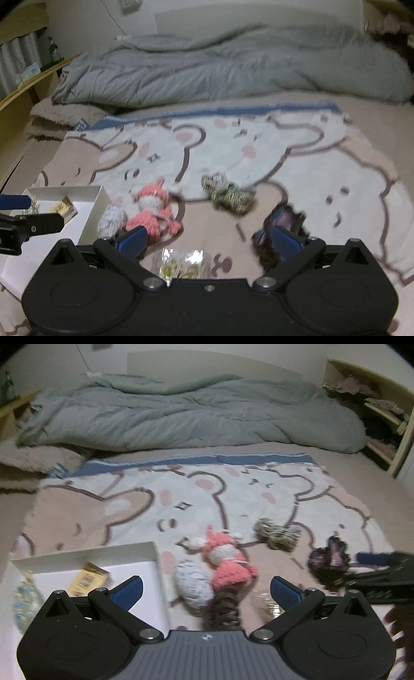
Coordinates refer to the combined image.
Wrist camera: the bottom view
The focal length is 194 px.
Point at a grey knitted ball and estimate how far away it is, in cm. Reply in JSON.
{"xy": [193, 583], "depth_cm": 25.5}
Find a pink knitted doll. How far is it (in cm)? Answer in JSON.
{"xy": [225, 559], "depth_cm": 30.6}
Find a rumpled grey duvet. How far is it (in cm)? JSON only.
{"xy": [194, 414], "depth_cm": 63.8}
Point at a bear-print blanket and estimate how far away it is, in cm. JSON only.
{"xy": [233, 499], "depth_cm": 45.1}
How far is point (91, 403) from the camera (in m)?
0.51
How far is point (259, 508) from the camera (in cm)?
44.1
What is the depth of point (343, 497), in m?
0.50
